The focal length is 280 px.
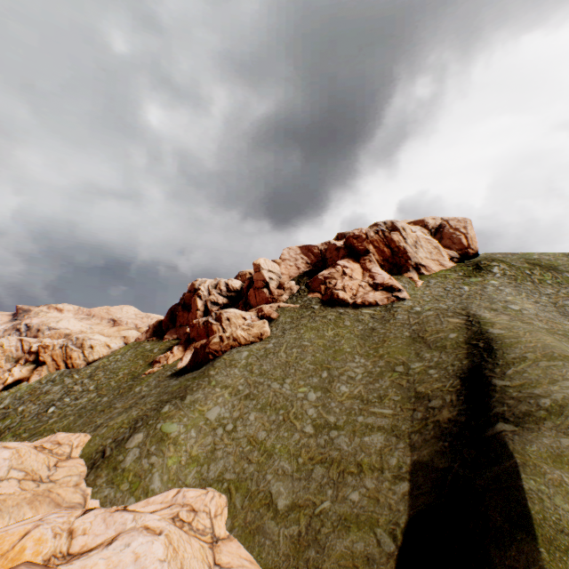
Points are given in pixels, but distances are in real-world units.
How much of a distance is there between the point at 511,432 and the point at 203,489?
17.9 m

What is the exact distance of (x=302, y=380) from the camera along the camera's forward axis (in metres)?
28.2

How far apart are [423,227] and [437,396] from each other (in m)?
42.6

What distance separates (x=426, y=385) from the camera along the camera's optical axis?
74.8 feet

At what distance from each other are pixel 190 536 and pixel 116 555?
11.7 ft

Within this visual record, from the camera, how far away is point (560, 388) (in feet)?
50.4

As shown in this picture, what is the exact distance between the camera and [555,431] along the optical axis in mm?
12828

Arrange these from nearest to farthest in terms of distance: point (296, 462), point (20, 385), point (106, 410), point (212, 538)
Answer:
point (212, 538)
point (296, 462)
point (106, 410)
point (20, 385)

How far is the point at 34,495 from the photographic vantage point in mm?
15117

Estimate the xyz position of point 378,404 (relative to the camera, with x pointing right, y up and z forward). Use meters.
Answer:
(7.55, -9.63, 22.91)

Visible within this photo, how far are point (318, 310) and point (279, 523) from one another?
93.3 feet

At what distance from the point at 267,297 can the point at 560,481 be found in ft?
141

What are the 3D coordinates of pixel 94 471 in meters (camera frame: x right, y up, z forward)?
(-13.86, -13.67, 20.78)

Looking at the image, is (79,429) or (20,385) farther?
(20,385)

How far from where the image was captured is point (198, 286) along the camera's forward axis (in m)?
58.5

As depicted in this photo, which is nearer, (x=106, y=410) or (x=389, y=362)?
(x=389, y=362)

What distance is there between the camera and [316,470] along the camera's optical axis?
1861cm

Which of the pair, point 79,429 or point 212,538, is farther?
point 79,429

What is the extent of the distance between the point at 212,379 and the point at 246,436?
8526 mm

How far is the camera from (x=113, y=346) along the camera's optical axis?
57.9 metres

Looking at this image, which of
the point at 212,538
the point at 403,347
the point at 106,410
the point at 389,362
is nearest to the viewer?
the point at 212,538

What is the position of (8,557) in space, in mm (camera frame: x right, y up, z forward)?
(-10734, -10630, 11062)

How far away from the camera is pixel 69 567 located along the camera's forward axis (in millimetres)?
10961
